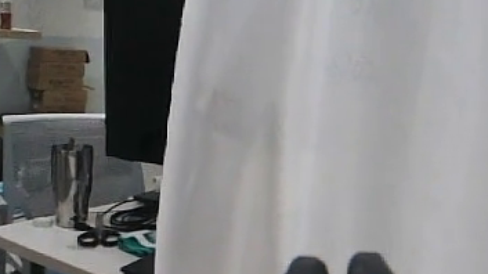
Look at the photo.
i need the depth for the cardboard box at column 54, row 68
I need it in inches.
203.8 inches
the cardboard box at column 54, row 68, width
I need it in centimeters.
41.5 centimeters
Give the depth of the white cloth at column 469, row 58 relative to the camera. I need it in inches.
29.1 inches
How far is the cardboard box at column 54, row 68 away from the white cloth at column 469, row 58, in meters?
4.940 meters
